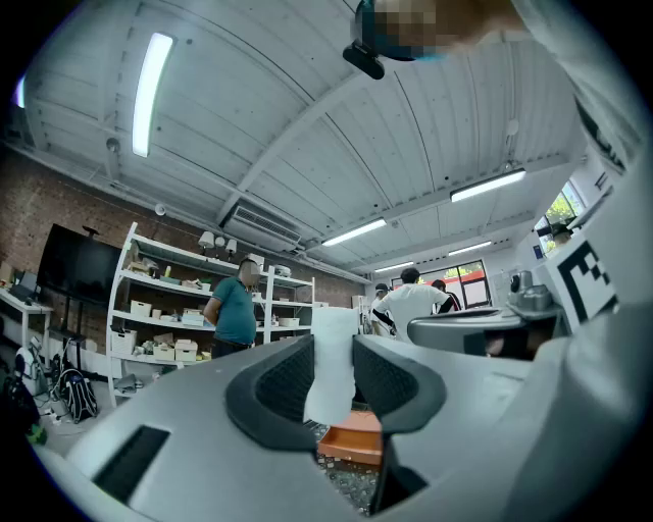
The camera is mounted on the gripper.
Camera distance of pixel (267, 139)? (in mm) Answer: approximately 1359 millimetres
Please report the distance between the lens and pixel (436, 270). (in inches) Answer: approximately 190.9 inches
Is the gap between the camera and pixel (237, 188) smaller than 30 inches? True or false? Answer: false
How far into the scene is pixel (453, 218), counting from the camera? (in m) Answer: approximately 2.672 metres
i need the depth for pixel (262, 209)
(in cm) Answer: approximately 248.1 centimetres
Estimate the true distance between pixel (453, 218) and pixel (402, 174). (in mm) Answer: approximately 1833 millimetres
